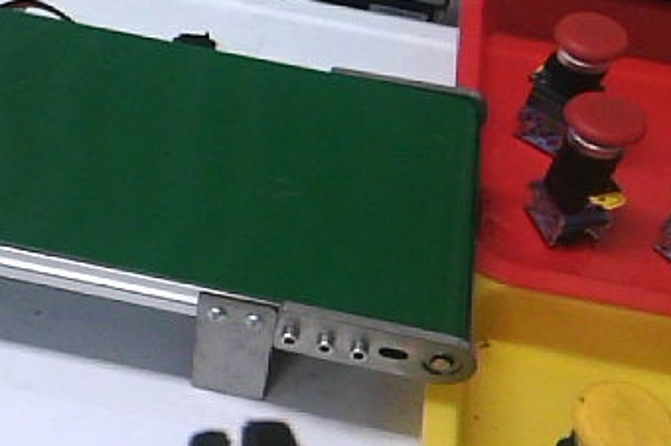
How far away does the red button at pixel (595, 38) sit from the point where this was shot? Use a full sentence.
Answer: Looking through the camera, the red button at pixel (595, 38) is about 50.4 centimetres away.
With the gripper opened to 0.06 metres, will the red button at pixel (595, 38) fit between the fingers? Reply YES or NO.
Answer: YES
